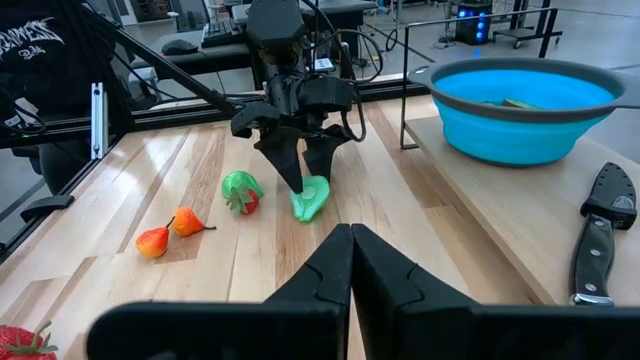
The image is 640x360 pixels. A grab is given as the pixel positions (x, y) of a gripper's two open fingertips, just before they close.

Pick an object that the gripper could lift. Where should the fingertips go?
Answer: [[215, 208], [263, 177]]

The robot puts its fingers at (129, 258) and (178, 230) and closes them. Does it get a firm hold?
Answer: No

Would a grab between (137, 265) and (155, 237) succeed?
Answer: Yes

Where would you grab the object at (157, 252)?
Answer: [[135, 255], [179, 241]]

